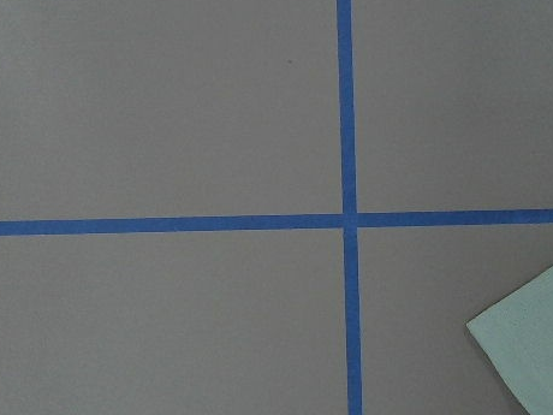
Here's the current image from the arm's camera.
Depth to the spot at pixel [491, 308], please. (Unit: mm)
385 mm
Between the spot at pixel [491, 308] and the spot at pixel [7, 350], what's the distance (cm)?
33.2 cm
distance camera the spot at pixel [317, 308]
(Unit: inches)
15.2 in
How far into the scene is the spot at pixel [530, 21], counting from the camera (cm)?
38.1 cm
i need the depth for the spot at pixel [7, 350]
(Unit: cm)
38.6 cm
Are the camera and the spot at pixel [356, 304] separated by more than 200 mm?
yep
